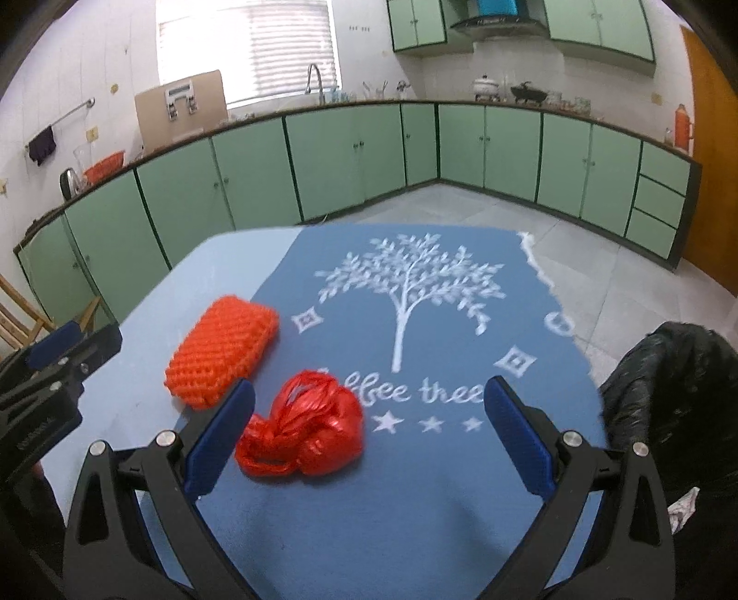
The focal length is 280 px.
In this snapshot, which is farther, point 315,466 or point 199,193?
point 199,193

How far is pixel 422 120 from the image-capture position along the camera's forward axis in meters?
1.900

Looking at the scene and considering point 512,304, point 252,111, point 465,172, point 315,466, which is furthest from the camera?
point 465,172

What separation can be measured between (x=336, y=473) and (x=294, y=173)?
1.665 m

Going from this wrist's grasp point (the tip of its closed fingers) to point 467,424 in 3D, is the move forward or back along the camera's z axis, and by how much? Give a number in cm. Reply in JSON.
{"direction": "forward", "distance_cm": 3.5}

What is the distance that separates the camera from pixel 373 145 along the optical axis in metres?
1.732

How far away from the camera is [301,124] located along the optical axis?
1366 millimetres

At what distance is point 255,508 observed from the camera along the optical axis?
0.127 m

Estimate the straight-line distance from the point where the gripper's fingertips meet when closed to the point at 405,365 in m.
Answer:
0.086

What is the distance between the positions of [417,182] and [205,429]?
7.807 ft

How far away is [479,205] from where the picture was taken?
1.836 m

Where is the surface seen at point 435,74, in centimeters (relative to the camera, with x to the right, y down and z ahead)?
(66.7, -232.0, 212.7)

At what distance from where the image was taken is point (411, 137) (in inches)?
75.27

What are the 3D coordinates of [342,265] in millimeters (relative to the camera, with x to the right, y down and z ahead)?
(-32, -44, 335)

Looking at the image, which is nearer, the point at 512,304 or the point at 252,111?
the point at 512,304

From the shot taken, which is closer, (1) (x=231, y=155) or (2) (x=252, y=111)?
(1) (x=231, y=155)

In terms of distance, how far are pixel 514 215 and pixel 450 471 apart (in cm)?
189.7

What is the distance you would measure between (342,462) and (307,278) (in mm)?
222

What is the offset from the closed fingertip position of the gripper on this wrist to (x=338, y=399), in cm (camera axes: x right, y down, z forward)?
(-1.9, 1.8, 2.3)

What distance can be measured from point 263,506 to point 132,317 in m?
0.350

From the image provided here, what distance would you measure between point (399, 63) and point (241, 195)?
6.864ft

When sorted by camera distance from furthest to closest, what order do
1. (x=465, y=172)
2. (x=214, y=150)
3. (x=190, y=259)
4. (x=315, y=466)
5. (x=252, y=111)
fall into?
(x=465, y=172), (x=252, y=111), (x=214, y=150), (x=190, y=259), (x=315, y=466)

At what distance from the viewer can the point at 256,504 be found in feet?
0.424

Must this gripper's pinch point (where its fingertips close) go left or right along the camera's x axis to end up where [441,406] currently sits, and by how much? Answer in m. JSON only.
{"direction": "right", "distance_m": 0.047}

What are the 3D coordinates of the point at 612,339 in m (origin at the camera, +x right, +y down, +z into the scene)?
(0.917, 0.140, 0.770)

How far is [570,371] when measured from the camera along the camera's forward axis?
0.174 metres

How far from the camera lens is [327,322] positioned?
25.7cm
